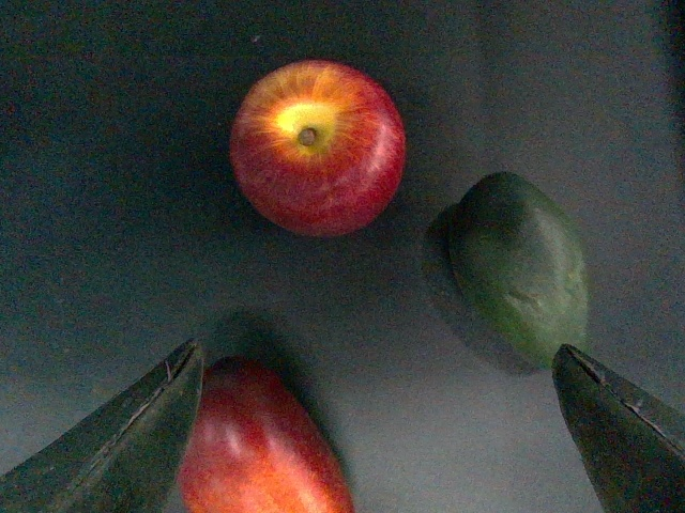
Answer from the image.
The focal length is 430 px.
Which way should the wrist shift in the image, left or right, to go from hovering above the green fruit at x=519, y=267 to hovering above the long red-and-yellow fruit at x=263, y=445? Left
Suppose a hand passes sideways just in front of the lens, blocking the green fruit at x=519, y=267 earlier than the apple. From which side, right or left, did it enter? Right
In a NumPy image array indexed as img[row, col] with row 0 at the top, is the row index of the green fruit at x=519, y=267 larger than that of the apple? Yes
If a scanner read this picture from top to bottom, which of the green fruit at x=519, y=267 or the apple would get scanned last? The green fruit
